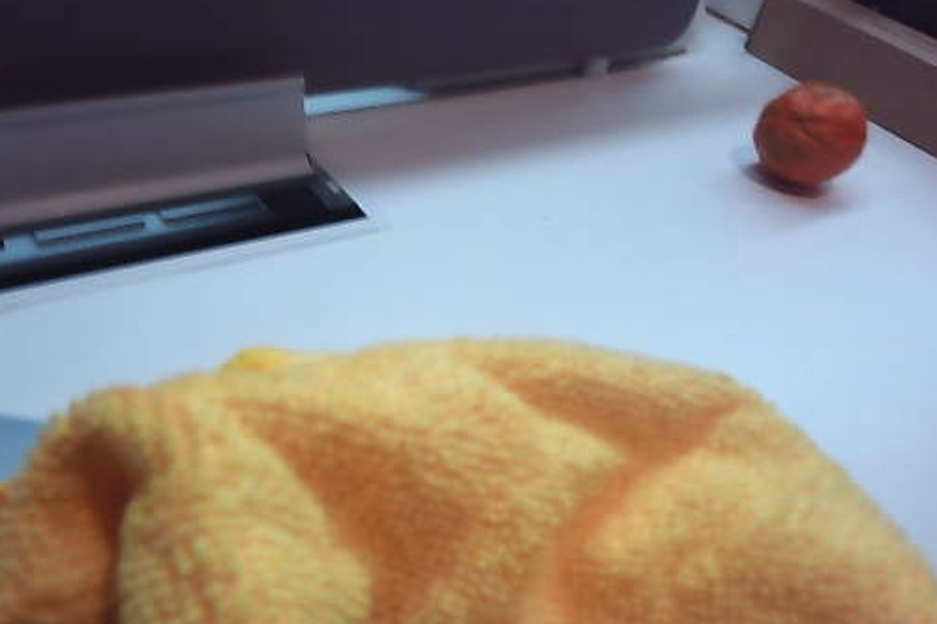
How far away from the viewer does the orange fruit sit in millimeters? About 625mm
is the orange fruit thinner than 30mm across No
